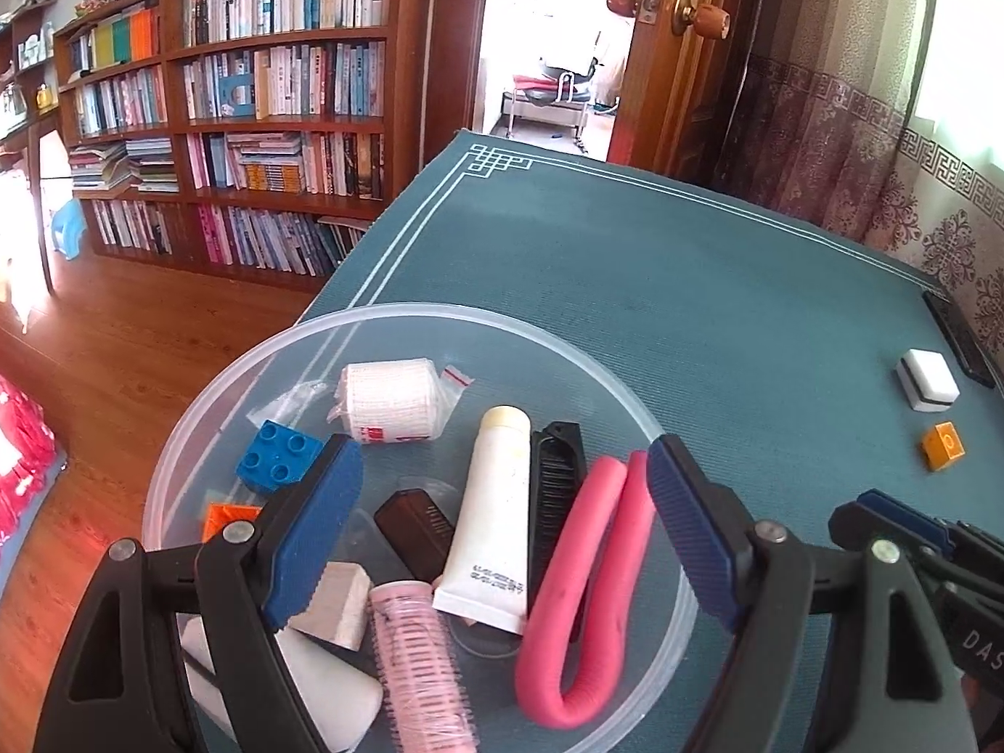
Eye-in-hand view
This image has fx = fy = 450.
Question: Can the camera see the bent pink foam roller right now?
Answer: Yes.

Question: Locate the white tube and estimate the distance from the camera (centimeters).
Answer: column 488, row 523, 14.8 centimetres

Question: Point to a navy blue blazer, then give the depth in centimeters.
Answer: I don't see a navy blue blazer.

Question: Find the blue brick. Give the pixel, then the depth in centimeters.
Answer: column 277, row 462, 16.5 centimetres

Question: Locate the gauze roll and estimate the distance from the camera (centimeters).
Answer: column 393, row 400, 18.2 centimetres

